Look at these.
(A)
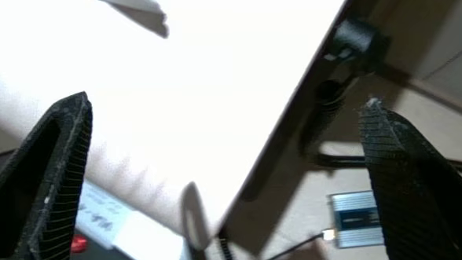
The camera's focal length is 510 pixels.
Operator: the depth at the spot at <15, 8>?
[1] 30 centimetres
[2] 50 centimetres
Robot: [1] 30 centimetres
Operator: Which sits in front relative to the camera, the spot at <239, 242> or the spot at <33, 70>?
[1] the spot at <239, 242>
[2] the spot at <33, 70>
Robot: [2] the spot at <33, 70>
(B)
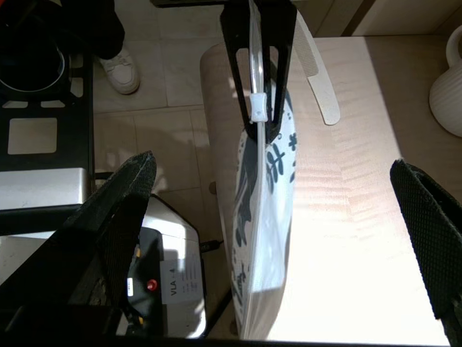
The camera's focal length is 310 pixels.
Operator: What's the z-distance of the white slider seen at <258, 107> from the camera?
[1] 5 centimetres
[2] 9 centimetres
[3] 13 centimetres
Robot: [3] 13 centimetres
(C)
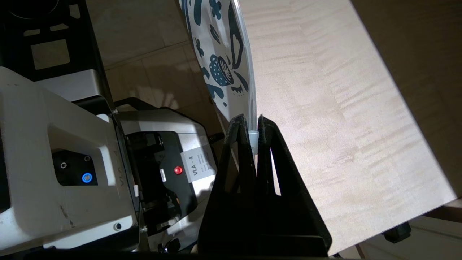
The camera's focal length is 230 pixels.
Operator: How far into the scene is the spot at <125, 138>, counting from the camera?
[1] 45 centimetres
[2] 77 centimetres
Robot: [1] 45 centimetres
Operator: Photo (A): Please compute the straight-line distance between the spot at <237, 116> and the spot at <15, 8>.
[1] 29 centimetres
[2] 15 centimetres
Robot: [2] 15 centimetres
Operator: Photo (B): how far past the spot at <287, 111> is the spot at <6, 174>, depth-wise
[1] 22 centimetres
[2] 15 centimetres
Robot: [1] 22 centimetres
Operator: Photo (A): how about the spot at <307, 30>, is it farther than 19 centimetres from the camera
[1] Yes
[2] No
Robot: [1] Yes
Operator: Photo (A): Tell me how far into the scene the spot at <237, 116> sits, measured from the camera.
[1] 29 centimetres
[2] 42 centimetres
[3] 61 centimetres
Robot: [1] 29 centimetres
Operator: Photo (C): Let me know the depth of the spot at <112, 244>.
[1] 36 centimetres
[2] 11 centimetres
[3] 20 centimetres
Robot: [1] 36 centimetres
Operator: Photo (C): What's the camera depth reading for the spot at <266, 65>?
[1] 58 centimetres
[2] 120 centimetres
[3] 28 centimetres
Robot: [3] 28 centimetres
